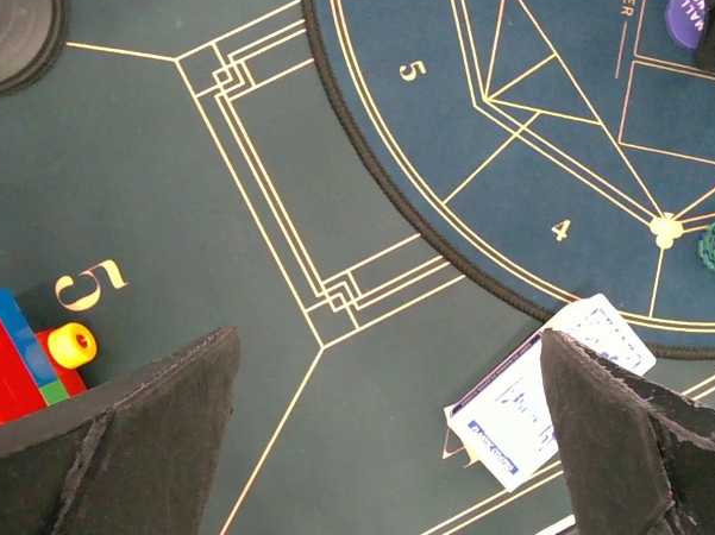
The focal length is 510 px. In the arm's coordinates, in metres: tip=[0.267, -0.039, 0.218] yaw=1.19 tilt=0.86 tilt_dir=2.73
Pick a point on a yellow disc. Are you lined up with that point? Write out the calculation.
Yellow disc: at (70, 339)
Where the gripper would land if it went straight down: (390, 295)
Offset right in the picture ≈ -0.201 m
Offset up in the picture ≈ -0.026 m
Picture right, in the arm's axes = (cos(yaw), sin(yaw)) = (cos(1.19), sin(1.19)) = (0.372, 0.928)
Picture up, in the arm's axes = (-sin(yaw), cos(yaw)) = (-0.928, 0.372)
Move = offset right * picture right + offset up * picture up = -0.201 * (0.372, 0.928) + (-0.026) * (-0.928, 0.372) = (-0.051, -0.196) m
Target = tip + move = (0.267, -0.039) + (-0.051, -0.196) = (0.216, -0.235) m
Length of the move = sqrt((-0.051)^2 + (-0.196)^2) = 0.203 m
Lined up (within 0.02 m)? 0.203 >= 0.02, so no
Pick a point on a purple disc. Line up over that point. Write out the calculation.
Purple disc: at (688, 11)
Where the gripper would land if it went straight down: (390, 295)
Offset right in the picture ≈ 0.208 m
Offset up in the picture ≈ 0.201 m
Picture right, in the arm's axes = (cos(yaw), sin(yaw)) = (cos(1.19), sin(1.19)) = (0.372, 0.928)
Picture up, in the arm's axes = (-sin(yaw), cos(yaw)) = (-0.928, 0.372)
Move = offset right * picture right + offset up * picture up = 0.208 * (0.372, 0.928) + 0.201 * (-0.928, 0.372) = (-0.109, 0.268) m
Target = tip + move = (0.267, -0.039) + (-0.109, 0.268) = (0.158, 0.229) m
Length of the move = sqrt((-0.109)^2 + 0.268^2) = 0.289 m
Lined up before moving (within 0.02 m)? 0.289 >= 0.02, so no
